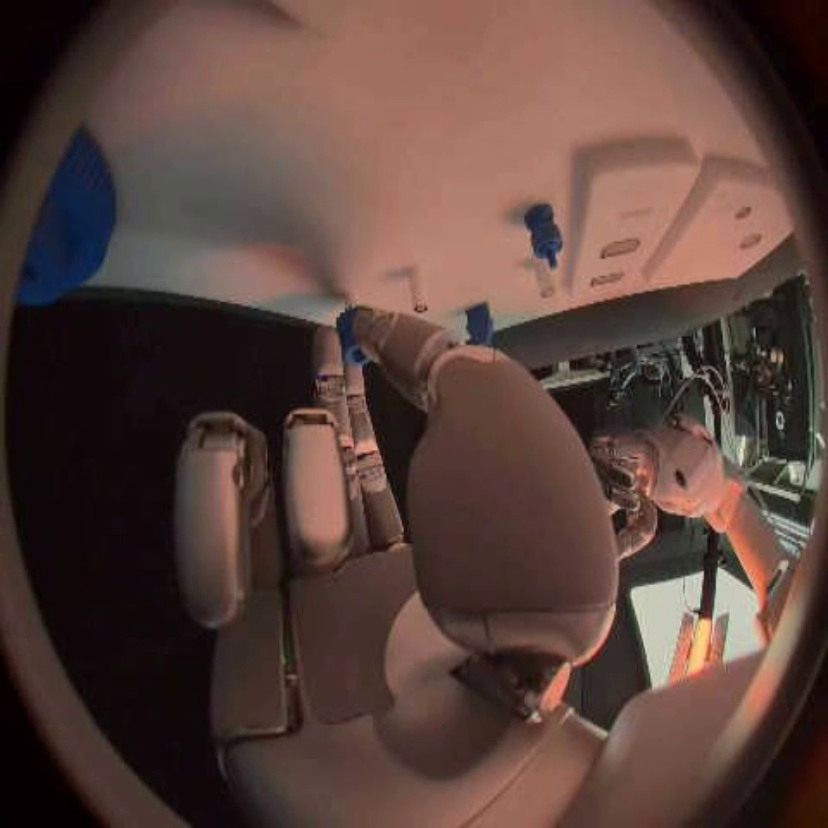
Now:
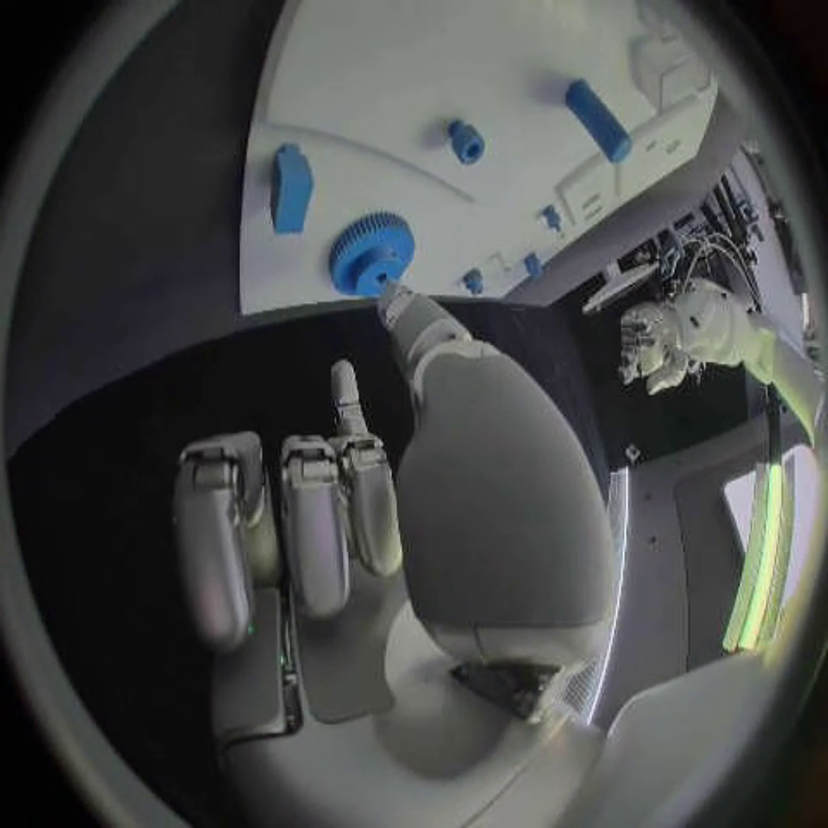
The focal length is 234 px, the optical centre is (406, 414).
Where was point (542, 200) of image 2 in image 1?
[539, 172]
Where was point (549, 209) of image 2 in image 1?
[546, 210]
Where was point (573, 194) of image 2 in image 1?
[607, 203]
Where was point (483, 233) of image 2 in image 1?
[360, 187]
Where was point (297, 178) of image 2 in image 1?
moved
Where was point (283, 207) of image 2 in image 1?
moved
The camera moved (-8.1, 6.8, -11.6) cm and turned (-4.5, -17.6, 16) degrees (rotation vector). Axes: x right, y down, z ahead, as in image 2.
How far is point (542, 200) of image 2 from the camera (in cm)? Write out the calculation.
In image 1: (539, 172)
Lens distortion: too large to triangulate
Depth ≈ 15.3 cm
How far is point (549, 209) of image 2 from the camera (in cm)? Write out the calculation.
In image 1: (546, 210)
Lens distortion: too large to triangulate
Depth ≈ 16.4 cm
